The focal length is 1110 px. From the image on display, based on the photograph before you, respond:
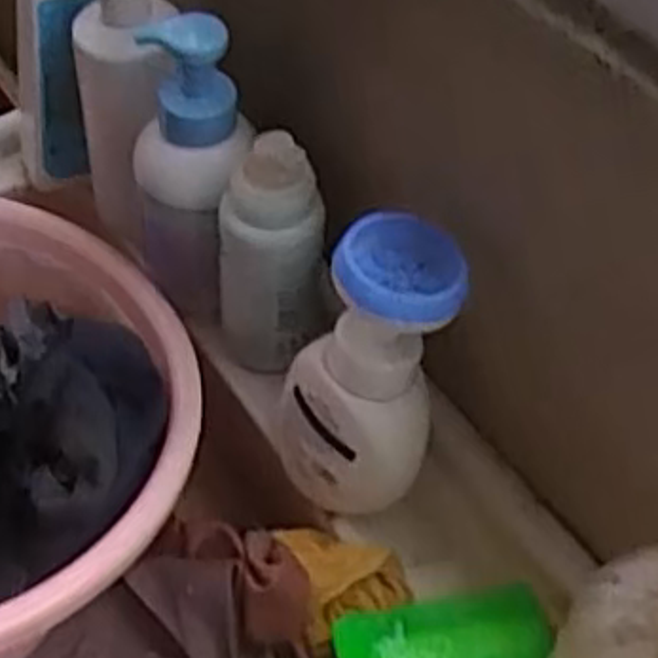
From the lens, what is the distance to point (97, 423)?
1.960 feet

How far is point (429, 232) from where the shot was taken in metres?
0.549

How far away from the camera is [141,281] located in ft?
2.361

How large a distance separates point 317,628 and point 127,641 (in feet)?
0.329

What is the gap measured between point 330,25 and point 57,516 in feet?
0.956

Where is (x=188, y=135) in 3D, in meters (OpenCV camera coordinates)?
(-0.080, -0.111, 0.624)

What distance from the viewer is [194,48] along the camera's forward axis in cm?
59.0

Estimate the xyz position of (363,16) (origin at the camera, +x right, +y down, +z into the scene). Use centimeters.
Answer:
(1.8, -15.8, 55.5)

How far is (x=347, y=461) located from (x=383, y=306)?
0.383 ft

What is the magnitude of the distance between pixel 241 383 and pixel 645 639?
0.349 meters

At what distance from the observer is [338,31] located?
0.576 metres

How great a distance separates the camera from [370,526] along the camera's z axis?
2.087 ft

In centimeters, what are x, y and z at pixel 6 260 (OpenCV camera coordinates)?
(-22.5, -4.7, 75.3)

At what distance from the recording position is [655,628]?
400 millimetres

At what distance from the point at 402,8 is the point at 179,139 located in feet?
0.531

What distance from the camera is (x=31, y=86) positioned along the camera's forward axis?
2.539ft

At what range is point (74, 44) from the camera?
661mm
